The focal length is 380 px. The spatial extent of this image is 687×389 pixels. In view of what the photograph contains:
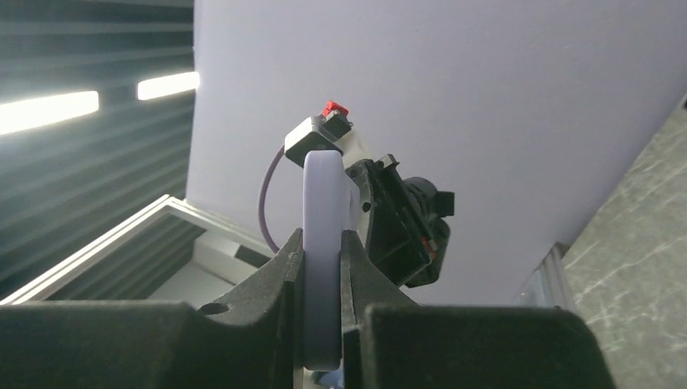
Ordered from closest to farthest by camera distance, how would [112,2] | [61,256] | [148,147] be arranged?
[112,2] → [61,256] → [148,147]

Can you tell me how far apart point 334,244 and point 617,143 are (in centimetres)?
71.6

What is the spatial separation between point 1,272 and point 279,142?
2180 millimetres

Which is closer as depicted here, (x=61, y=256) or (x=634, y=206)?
(x=634, y=206)

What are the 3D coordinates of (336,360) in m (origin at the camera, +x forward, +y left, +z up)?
(0.106, 0.002, -0.047)

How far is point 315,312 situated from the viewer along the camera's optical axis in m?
0.110

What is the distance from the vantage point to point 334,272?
0.372 ft

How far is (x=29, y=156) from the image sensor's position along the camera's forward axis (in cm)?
193.8

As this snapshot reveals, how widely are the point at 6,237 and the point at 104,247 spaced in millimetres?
1733

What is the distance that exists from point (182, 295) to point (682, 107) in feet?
12.317

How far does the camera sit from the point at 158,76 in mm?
2564

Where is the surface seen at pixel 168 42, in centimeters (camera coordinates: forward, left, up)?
(252.0, 118.7, 103.0)

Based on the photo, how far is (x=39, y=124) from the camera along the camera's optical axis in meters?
1.723

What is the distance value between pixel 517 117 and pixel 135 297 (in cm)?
347.5

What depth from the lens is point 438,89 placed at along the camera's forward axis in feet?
2.292

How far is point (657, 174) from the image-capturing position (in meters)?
0.547

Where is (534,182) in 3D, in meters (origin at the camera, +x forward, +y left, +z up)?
(0.720, -0.366, 0.023)

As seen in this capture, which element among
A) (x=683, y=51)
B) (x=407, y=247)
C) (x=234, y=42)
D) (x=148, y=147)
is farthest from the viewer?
(x=148, y=147)

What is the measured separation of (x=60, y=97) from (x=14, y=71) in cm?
19.5

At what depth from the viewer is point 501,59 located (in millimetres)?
643

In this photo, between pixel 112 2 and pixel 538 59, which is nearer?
pixel 538 59

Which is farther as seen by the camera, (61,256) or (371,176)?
(61,256)

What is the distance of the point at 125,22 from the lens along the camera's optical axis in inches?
84.12
